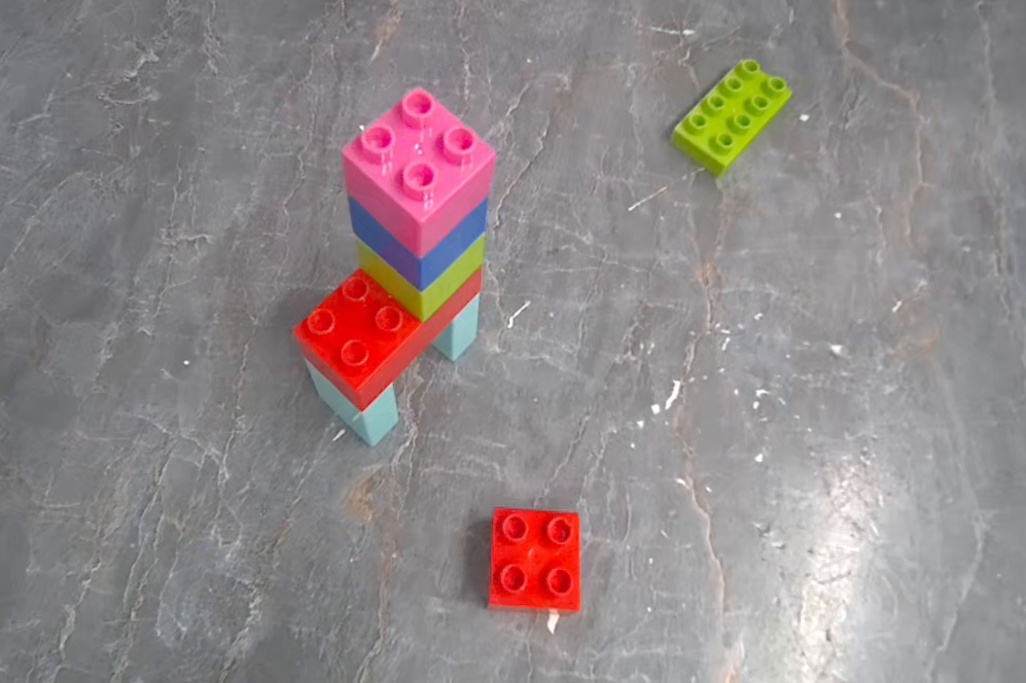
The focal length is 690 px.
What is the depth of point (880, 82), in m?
0.377
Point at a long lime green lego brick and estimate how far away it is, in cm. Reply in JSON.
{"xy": [737, 109], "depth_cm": 35.1}
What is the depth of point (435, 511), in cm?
26.8
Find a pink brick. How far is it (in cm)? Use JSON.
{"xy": [415, 160], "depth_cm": 18.9}
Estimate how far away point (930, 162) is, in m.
0.355
